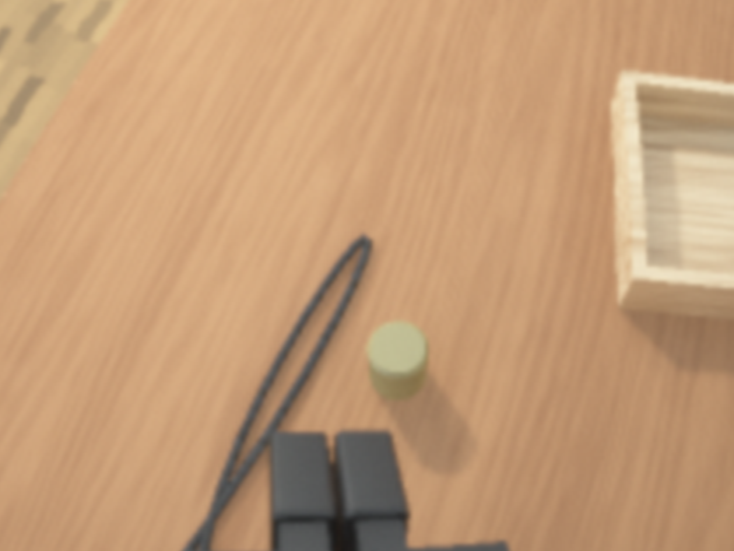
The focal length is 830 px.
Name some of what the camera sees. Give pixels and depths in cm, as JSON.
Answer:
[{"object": "cylinder", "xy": [398, 359], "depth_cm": 25.7}]

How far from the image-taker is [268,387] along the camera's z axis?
0.28m

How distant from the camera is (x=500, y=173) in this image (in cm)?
31.7

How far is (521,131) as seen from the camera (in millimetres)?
326

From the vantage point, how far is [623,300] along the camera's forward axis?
0.28 m
